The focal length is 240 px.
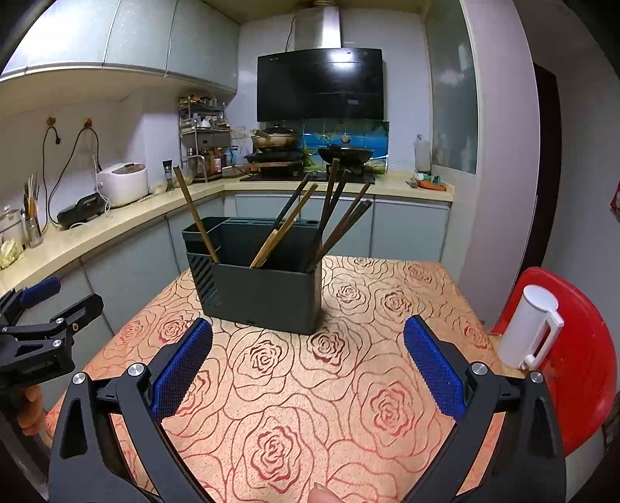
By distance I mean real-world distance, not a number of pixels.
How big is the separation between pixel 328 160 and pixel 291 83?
0.639m

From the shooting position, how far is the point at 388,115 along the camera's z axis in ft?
4.377

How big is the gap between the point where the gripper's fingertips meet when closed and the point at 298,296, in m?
0.200

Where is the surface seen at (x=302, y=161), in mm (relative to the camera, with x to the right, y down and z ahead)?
(-40, -609, 1504)

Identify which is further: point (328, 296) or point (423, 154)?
point (423, 154)

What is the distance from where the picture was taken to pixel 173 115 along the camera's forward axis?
113.4 cm

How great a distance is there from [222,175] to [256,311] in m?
1.365

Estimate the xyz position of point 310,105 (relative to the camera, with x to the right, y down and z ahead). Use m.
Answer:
(0.013, -0.955, 1.324)

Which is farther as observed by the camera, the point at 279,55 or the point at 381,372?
the point at 279,55

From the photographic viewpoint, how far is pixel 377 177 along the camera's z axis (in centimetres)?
137.3

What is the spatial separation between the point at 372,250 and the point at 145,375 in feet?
3.884

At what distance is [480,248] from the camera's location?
2.514 feet

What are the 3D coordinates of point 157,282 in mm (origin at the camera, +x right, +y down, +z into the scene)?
(-609, 118, 826)

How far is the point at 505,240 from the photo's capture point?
2.356ft

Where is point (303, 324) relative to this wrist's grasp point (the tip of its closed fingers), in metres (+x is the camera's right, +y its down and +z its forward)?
(-0.007, 0.070, 0.220)

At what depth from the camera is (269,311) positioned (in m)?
0.353

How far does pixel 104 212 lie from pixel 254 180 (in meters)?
0.841

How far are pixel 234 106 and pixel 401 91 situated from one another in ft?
4.029

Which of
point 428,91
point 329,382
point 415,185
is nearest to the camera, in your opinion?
point 329,382

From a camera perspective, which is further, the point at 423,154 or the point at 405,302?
the point at 423,154

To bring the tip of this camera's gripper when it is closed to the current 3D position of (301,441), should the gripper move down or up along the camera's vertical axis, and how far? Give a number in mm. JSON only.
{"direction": "down", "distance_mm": 166}

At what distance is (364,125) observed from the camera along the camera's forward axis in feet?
4.620

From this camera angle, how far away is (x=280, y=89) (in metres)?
1.305

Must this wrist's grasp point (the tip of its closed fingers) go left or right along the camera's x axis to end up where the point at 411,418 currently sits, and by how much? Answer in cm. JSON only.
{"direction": "right", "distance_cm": 12.1}

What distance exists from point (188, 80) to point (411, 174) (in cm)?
155.6

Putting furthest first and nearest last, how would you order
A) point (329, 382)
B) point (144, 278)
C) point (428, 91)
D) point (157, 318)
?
point (428, 91) → point (144, 278) → point (157, 318) → point (329, 382)

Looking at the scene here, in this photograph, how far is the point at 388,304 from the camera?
42.5 cm
